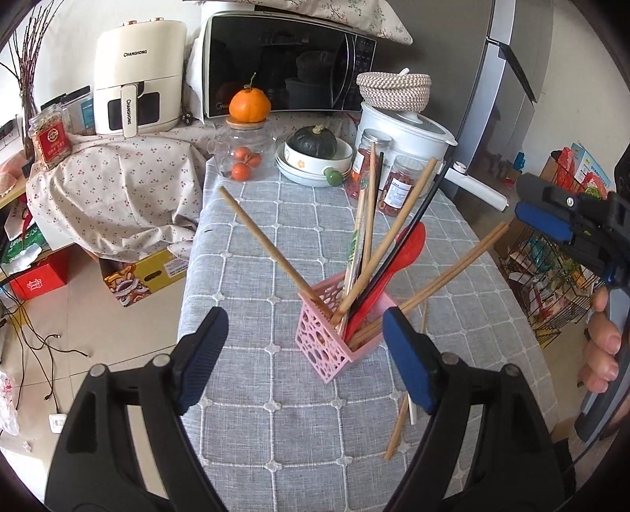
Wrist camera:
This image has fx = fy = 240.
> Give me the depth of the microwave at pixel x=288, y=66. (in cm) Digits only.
44.8
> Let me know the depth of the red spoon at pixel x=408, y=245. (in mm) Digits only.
191
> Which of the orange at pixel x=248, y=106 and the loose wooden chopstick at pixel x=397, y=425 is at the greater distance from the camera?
orange
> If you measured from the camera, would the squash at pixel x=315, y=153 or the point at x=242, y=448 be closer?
point at x=242, y=448
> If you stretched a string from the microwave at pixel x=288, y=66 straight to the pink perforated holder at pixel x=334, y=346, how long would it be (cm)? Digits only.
56.8
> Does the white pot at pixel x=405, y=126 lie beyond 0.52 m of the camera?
no
